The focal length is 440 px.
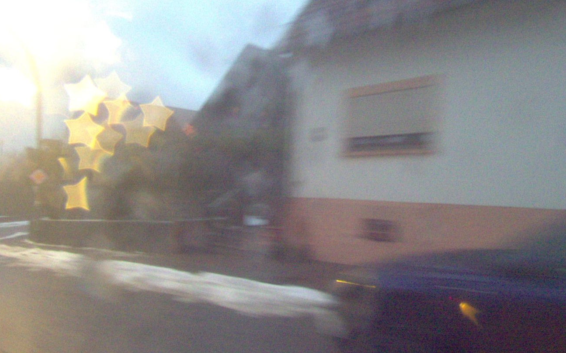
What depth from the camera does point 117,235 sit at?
42.5 feet

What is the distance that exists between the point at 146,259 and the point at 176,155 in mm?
3131

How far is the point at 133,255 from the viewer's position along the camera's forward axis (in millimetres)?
11977

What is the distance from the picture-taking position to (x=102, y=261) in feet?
35.4

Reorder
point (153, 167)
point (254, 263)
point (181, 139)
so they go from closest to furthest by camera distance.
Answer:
point (254, 263), point (153, 167), point (181, 139)

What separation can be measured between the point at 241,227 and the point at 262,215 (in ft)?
5.58

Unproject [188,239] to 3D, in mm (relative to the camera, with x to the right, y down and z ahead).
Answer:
(-2454, 1606, 11329)

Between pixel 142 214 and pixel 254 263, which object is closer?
pixel 254 263

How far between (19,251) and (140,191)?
4.58m

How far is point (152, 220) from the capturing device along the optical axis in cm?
1407

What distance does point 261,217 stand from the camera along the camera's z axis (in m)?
13.6

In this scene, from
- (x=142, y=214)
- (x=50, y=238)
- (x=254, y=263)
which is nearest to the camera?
(x=254, y=263)

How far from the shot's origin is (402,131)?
8.34 m

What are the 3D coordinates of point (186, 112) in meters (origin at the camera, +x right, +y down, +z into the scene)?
(-9.98, -6.44, 45.56)

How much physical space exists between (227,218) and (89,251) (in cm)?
459

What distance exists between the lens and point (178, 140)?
12.3 metres

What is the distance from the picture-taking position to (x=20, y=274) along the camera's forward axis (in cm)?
979

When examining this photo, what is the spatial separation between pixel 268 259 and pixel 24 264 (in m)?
6.50

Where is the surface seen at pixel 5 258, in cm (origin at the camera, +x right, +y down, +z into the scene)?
(-835, 240, 1308)

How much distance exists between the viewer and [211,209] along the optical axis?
1368 centimetres

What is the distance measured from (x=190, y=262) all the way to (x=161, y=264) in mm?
643

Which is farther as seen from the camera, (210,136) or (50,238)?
(50,238)
